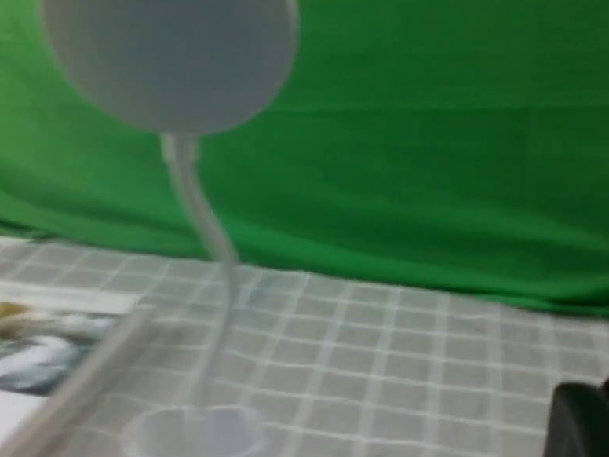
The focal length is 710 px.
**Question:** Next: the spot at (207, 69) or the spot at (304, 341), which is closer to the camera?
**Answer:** spot at (207, 69)

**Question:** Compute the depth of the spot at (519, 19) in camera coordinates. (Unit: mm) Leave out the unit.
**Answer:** 576

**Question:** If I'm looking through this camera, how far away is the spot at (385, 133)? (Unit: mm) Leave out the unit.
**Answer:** 647

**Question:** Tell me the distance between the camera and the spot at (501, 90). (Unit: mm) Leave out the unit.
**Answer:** 605

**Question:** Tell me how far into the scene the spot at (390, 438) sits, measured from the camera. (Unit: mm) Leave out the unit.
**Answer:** 496

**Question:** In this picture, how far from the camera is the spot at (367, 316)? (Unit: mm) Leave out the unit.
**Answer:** 642

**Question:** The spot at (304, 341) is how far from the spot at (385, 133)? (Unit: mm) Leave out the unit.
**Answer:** 202

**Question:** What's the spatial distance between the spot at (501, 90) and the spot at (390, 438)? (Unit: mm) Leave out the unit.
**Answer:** 306

